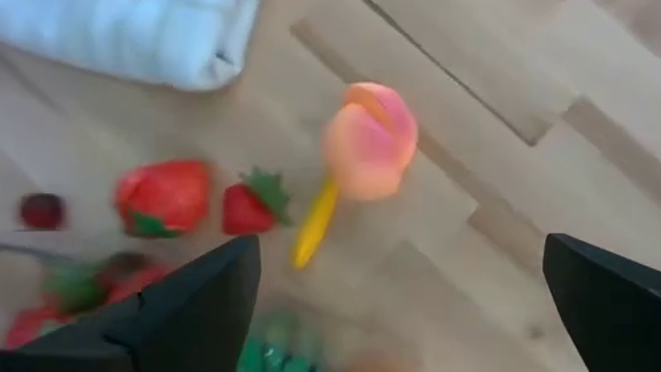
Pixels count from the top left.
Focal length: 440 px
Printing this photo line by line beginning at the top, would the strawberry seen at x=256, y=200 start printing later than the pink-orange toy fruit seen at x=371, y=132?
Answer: yes
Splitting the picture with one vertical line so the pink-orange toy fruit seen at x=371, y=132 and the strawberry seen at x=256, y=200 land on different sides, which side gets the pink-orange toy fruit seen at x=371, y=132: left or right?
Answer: right
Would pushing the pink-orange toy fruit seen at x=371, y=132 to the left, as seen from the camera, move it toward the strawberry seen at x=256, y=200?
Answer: yes
